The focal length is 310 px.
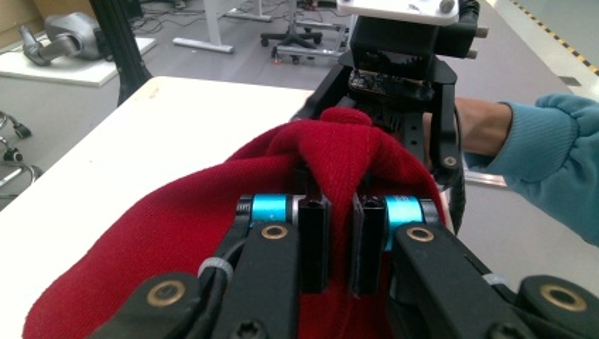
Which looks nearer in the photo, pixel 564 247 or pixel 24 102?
pixel 564 247

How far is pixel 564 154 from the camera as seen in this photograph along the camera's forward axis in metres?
0.255

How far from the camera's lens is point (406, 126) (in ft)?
0.582

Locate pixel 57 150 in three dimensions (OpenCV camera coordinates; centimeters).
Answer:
(-109.1, -8.1, 137.3)

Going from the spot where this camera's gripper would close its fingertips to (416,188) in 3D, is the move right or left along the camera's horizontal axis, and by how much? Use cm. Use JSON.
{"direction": "right", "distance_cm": 3.2}

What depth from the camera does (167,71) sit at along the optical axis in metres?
2.015

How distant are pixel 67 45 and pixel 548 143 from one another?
2379 millimetres

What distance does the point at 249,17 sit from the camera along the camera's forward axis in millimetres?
2853

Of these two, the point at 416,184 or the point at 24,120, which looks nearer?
the point at 416,184

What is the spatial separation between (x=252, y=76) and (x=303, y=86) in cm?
34.8

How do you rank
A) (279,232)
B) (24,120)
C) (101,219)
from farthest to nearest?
(24,120) → (101,219) → (279,232)

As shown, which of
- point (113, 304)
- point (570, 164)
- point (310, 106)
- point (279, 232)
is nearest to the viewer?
point (279, 232)

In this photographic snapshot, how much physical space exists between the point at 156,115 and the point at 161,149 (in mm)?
108

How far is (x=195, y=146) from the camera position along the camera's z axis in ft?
1.617

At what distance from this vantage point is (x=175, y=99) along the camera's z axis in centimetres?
60.3

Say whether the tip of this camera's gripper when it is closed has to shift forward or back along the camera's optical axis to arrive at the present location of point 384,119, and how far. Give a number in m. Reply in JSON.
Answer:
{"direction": "forward", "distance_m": 0.076}

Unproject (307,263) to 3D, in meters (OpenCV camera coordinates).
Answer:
(0.003, 0.026, 0.085)

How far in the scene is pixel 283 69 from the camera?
2.078m

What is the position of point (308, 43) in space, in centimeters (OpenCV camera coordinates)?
(7.9, -94.5, 230.1)

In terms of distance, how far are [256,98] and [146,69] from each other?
0.963 metres

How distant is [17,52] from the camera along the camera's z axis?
2.042m

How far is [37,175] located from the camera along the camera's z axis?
113.0 centimetres

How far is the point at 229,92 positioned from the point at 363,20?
50.4cm

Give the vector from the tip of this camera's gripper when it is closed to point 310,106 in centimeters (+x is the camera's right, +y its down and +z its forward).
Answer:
(-0.3, -4.5, 8.0)

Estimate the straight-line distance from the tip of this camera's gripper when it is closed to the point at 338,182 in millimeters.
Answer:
24

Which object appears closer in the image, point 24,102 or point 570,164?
point 570,164

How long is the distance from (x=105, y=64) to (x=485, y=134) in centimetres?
226.6
